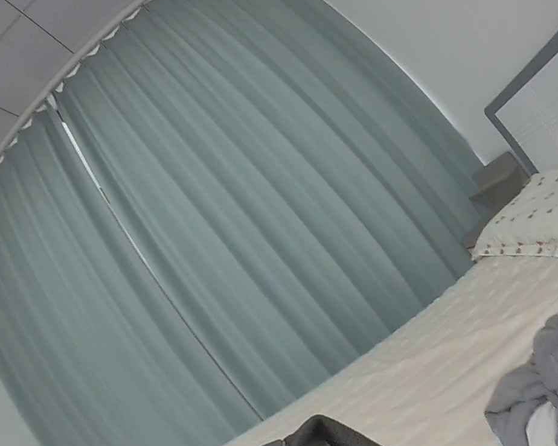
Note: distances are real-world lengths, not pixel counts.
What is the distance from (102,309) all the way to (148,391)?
541 mm

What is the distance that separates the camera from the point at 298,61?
1669 mm

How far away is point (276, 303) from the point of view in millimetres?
1478

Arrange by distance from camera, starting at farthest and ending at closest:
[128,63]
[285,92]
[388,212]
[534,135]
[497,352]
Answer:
[128,63] → [285,92] → [388,212] → [534,135] → [497,352]

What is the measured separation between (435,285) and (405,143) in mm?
716

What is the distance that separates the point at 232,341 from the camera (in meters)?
1.480

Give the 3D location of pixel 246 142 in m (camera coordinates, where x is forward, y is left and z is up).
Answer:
(1.629, 0.166, 0.418)

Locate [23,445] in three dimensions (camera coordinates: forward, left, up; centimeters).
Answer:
(146.4, 184.5, -147.5)

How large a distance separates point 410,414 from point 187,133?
5.404ft

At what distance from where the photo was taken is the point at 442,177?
147.2 centimetres

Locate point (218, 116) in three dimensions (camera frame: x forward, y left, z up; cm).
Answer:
(167.7, 32.5, 57.9)

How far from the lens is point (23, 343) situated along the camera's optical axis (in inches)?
66.27

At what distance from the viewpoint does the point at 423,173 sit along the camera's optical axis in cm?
148.7

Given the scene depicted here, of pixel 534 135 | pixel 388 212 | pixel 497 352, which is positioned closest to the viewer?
pixel 497 352

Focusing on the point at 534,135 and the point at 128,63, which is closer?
the point at 534,135

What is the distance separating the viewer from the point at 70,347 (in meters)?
1.617

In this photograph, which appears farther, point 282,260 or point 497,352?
point 282,260

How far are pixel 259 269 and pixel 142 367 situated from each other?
0.871m

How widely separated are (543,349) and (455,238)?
125.6 centimetres

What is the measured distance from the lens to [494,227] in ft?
3.164

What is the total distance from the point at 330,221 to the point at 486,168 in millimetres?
820

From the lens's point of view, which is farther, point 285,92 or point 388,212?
point 285,92

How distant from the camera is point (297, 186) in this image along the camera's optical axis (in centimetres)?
155.5
